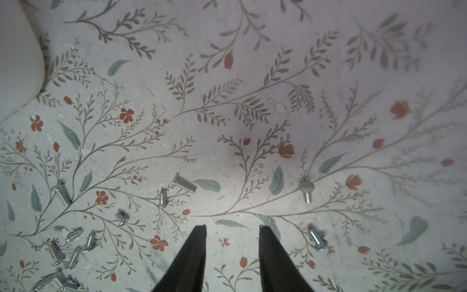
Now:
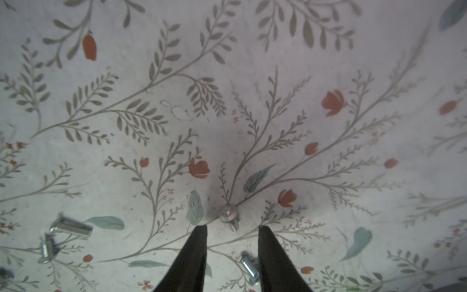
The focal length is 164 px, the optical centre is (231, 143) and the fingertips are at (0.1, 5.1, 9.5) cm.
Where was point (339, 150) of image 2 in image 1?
[402, 147]
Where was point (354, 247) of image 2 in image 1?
[409, 234]
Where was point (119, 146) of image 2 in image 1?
[231, 128]
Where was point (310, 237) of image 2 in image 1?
[370, 219]
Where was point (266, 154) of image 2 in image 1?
[340, 144]
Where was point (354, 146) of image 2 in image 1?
[415, 144]
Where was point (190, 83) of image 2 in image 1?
[292, 88]
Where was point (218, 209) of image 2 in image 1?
[295, 184]
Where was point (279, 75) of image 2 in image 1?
[358, 87]
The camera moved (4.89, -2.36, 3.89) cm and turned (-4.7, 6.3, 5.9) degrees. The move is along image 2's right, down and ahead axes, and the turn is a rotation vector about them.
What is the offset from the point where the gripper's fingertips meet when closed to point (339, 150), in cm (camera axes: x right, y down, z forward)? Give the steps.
Match in image 1: (402, 147)
Lens distortion: small
Corrected for the turn = (402, 147) rotated by (4.7, -6.3, -5.9) degrees = (368, 119)
Parallax in y = 119 - 150 = -31 px
Pixels from centre = 119 - 143 = -24 px
Depth = (focal length × move down - pixels from centre × move ahead) / parallax = (164 × (-2.36) - (-24) × 3.89) / (-31) = (-387.04 - (-93.36)) / (-31) = -293.68 / (-31) = 9.5 cm
Right of the camera = (x - centre x) × depth / focal length = (339 - 231) × 9.5 / 164 = 6.3 cm
Down from the camera = (y - centre y) × depth / focal length = (150 - 143) × 9.5 / 164 = 0.4 cm
Offset = (right, down, depth) - fingertips = (6.3, 0.4, 9.5) - (0.1, 5.1, 9.5) = (6.2, -4.7, 0.0) cm
Would closing now pinch that exact spot? no
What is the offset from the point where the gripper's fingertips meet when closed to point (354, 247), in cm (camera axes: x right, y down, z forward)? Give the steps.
Match in image 1: (409, 234)
Lens distortion: small
Corrected for the turn = (409, 234) rotated by (4.7, -6.3, -5.9) degrees = (375, 194)
Parallax in y = 194 - 247 = -53 px
Pixels from centre = 194 - 143 = 51 px
Depth = (focal length × move down - pixels from centre × move ahead) / parallax = (164 × (-2.36) - 51 × 3.89) / (-53) = (-387.04 - 198.39) / (-53) = -585.43 / (-53) = 11.0 cm
Right of the camera ≈ 8.3 cm
Down from the camera ≈ 6.6 cm
Offset = (right, down, depth) - fingertips = (8.3, 6.6, 11.0) - (0.1, 5.1, 9.5) = (8.2, 1.5, 1.5) cm
Would closing now pinch that exact spot? no
